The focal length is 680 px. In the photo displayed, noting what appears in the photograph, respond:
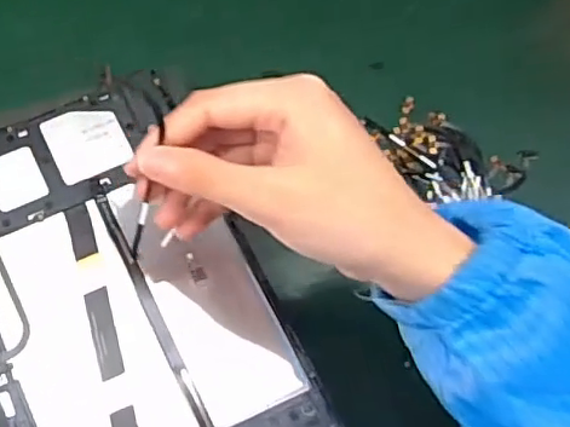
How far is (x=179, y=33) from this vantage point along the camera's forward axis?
45.2 cm

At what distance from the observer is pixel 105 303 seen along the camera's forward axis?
34.4cm

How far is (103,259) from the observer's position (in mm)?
351

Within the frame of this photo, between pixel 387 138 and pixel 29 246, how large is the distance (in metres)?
0.23

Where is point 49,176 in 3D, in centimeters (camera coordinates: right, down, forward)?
(-13.1, -2.1, 35.8)

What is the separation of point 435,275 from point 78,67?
26.6 cm

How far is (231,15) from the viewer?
1.519 feet

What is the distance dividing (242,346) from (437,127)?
0.584ft

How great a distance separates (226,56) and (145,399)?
9.42 inches

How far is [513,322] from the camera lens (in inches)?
11.03

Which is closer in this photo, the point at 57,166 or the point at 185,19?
the point at 57,166

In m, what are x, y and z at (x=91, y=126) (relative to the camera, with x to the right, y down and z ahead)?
(-0.112, -0.050, 0.377)

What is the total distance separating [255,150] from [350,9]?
210 millimetres

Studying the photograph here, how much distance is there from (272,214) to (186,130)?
50 millimetres

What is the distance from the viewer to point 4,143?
35.6cm

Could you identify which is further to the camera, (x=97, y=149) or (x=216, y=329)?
(x=216, y=329)

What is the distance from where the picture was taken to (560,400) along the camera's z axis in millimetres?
288

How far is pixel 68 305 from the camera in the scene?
338mm

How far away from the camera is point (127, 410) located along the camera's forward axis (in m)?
0.33

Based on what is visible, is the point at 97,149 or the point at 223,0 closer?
the point at 97,149

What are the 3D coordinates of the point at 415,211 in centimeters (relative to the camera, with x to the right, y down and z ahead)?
(4.6, 0.0, 28.3)
